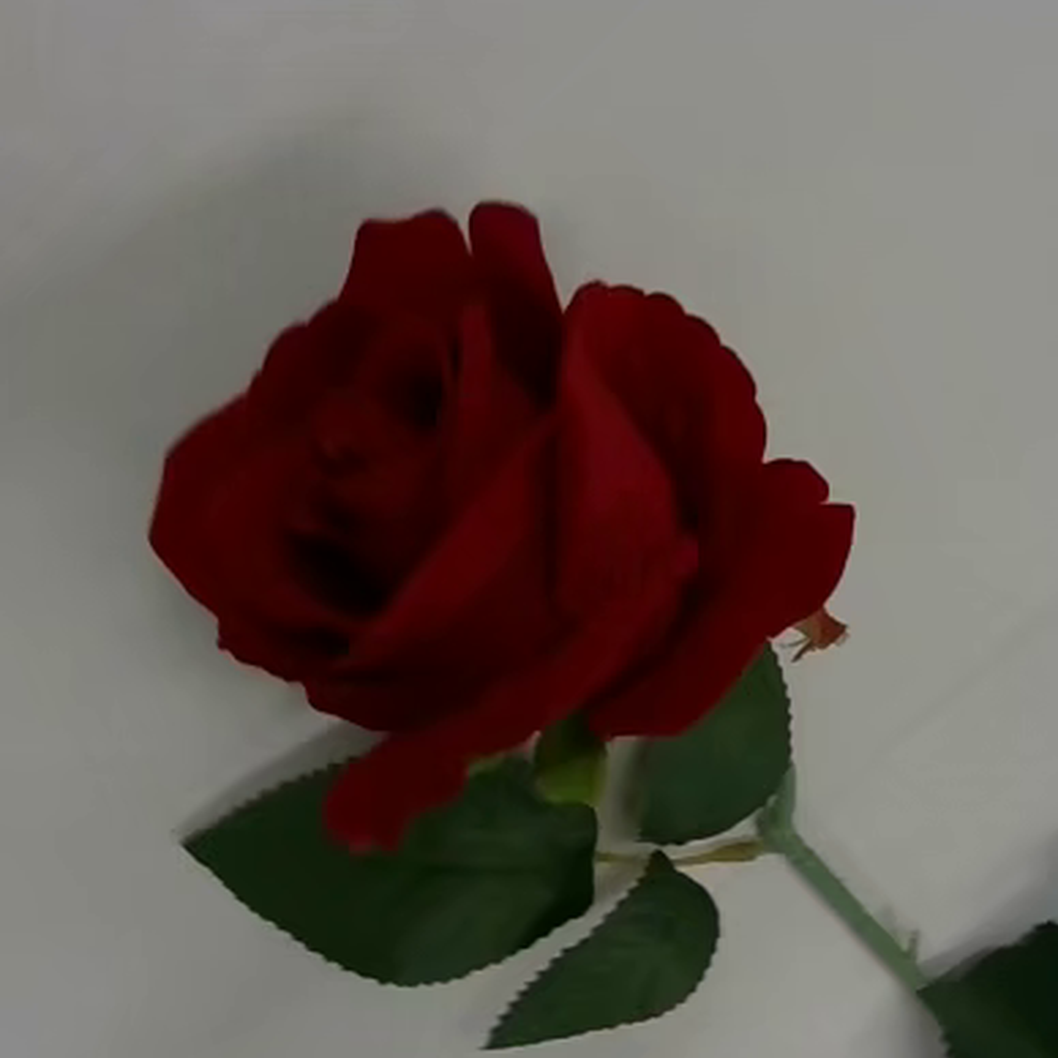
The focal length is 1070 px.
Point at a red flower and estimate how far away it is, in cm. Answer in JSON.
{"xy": [448, 505], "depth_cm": 13.0}
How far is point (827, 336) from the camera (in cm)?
20.9
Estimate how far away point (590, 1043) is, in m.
0.25
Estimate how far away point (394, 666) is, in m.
0.13
